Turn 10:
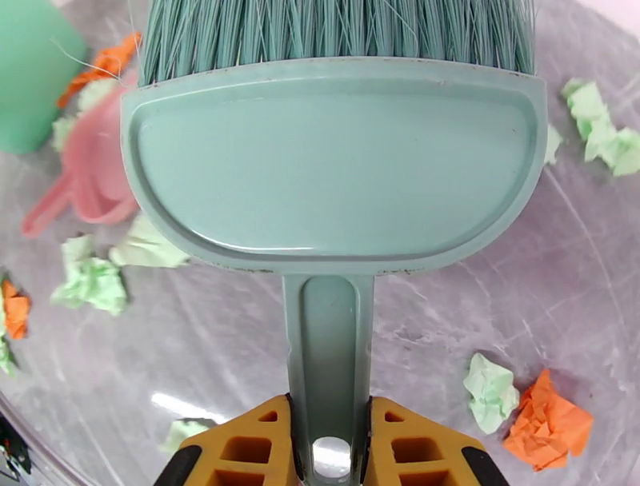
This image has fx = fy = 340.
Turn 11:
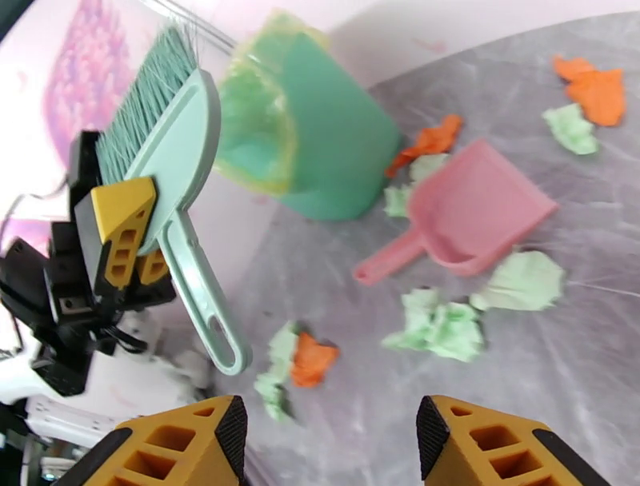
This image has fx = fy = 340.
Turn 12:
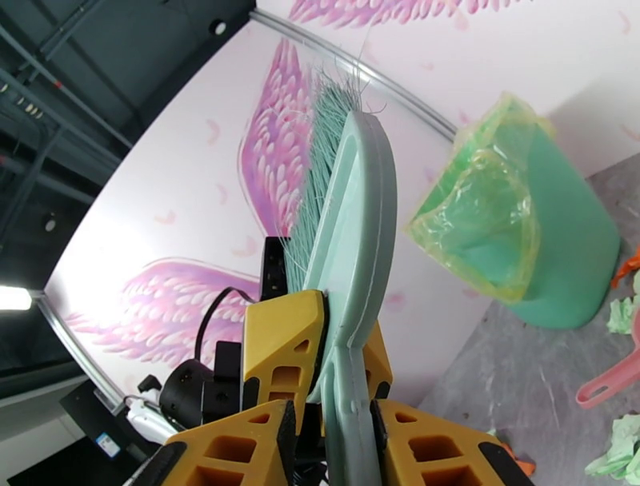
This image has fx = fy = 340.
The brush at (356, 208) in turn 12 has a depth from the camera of 8.8 cm.
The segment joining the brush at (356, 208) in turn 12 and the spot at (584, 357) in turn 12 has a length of 39.4 cm.
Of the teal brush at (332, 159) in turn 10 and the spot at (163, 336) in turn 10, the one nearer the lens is the teal brush at (332, 159) in turn 10.
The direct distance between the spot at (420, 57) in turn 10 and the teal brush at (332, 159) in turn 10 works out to 3.3 cm.
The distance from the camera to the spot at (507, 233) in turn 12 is 30.8 cm.
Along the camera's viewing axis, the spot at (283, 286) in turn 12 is 20.8 cm out.
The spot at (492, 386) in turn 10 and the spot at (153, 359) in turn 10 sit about 26.0 cm from each other.
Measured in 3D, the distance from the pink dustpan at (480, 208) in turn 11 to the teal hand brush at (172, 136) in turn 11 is 29.1 cm.
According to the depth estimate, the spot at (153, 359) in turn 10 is 23.6 cm from the camera.
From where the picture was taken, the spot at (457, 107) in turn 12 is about 67.7 cm away.
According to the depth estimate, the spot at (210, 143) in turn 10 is 7.5 cm from the camera.
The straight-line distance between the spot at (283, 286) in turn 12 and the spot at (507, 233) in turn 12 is 23.4 cm.
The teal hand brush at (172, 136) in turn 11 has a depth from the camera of 15.0 cm.
